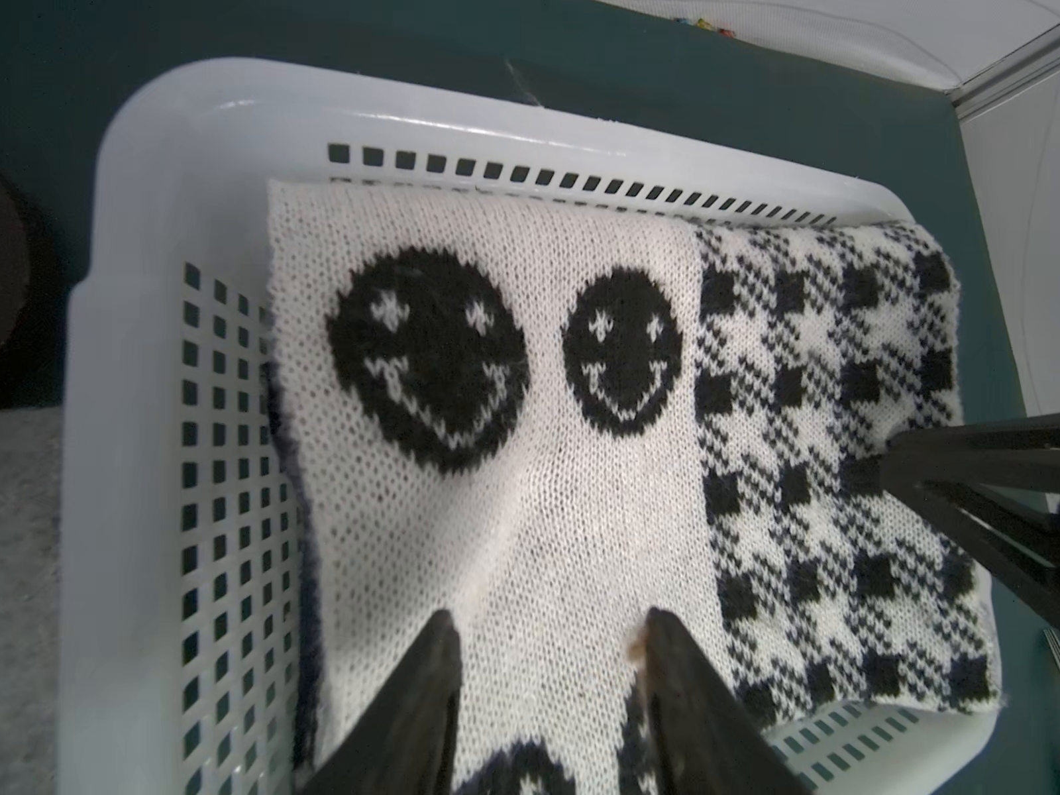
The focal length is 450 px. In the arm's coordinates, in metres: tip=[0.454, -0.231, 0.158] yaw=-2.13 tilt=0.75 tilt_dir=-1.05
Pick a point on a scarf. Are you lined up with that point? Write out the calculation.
Scarf: at (513, 516)
Where the gripper would land if lowered vertically: (491, 583)
Gap right in the image ≈ 0.008 m
Gap up in the image ≈ 0.019 m
Image right, in the arm's axes = (cos(yaw), sin(yaw)) = (cos(-2.13), sin(-2.13)) = (-0.531, -0.848)
Image up, in the arm's axes = (-sin(yaw), cos(yaw)) = (0.848, -0.531)
Move = gap right × image right + gap up × image up = 0.008 × (-0.531, -0.848) + 0.019 × (0.848, -0.531) = (0.012, -0.017) m
Goal = tip + move = (0.454, -0.231) + (0.012, -0.017) = (0.466, -0.248) m
Length of the move = √(0.012² + (-0.017)²) = 0.021 m
Lined up (within 0.02 m)? 0.021 ≥ 0.02, so no
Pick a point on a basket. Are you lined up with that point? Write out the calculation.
Basket: at (236, 89)
Where the gripper would land if lowered vertically: (491, 583)
Gap right in the image ≈ -0.080 m
Gap up in the image ≈ 0.132 m
Image right, in the arm's axes = (cos(yaw), sin(yaw)) = (cos(-2.13), sin(-2.13)) = (-0.531, -0.848)
Image up, in the arm's axes = (-sin(yaw), cos(yaw)) = (0.848, -0.531)
Move = gap right × image right + gap up × image up = -0.080 × (-0.531, -0.848) + 0.132 × (0.848, -0.531) = (0.154, -0.002) m
Goal = tip + move = (0.454, -0.231) + (0.154, -0.002) = (0.608, -0.233) m
Length of the move = √(0.154² + (-0.002)²) = 0.154 m
Lined up (within 0.02 m)? 0.154 ≥ 0.02, so no
